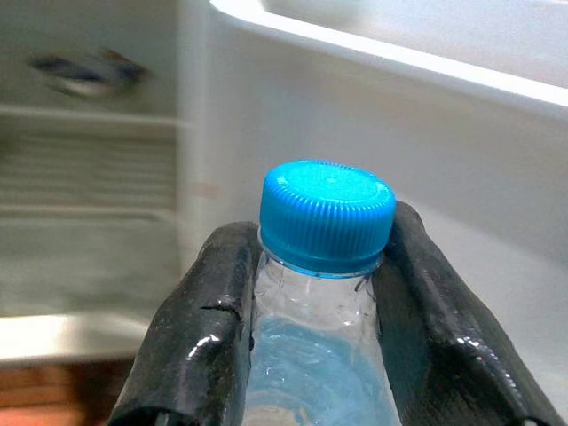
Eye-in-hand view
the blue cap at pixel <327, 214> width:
2.8 centimeters.
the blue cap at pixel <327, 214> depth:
6.7 centimeters.
